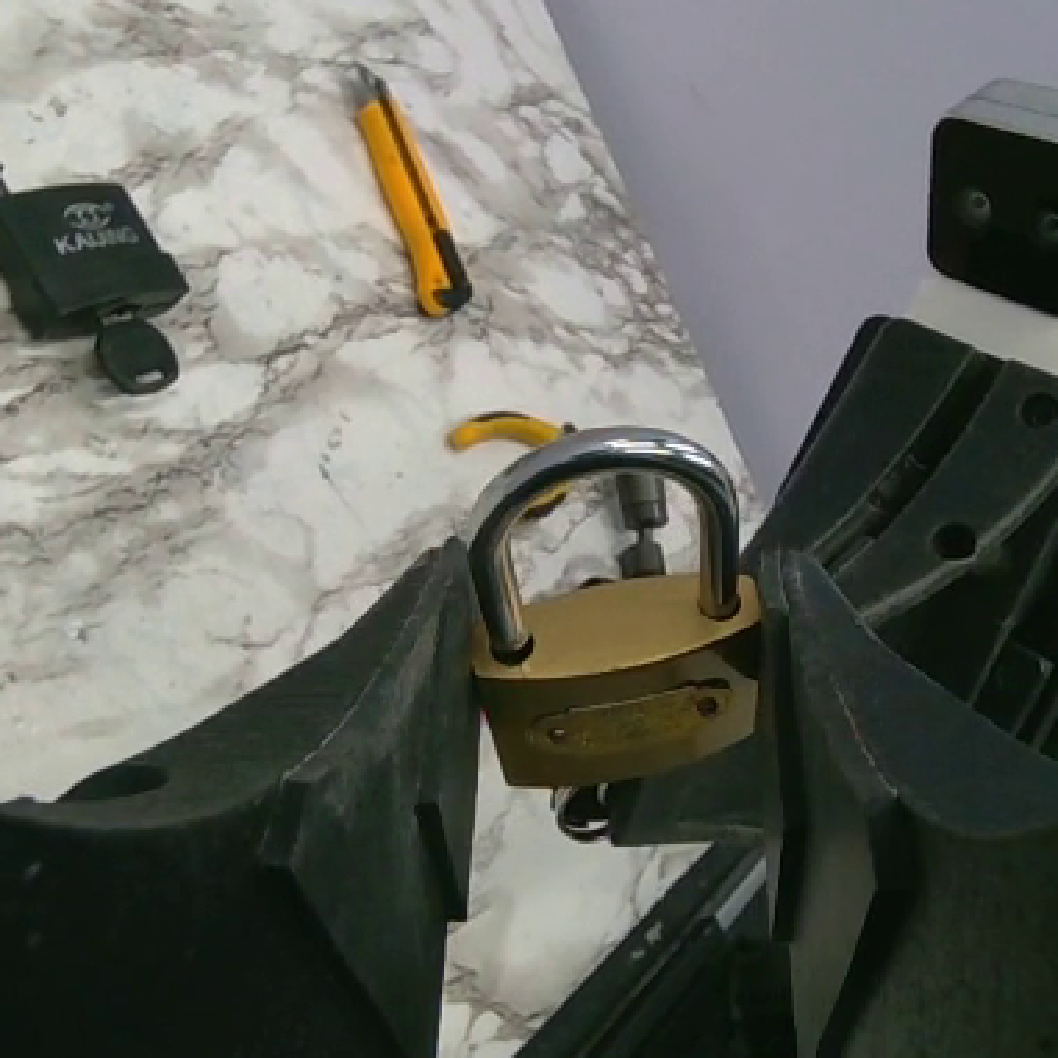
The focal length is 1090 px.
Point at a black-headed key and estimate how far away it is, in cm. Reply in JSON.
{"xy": [134, 354], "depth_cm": 39.0}
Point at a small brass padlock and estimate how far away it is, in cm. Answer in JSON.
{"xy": [612, 673], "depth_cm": 12.7}
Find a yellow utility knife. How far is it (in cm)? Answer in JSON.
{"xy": [412, 192], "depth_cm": 57.5}
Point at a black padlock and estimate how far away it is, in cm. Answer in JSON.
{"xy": [79, 251], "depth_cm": 37.8}
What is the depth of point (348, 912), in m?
0.074
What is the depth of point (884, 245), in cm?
77.2
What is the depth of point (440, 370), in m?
0.561
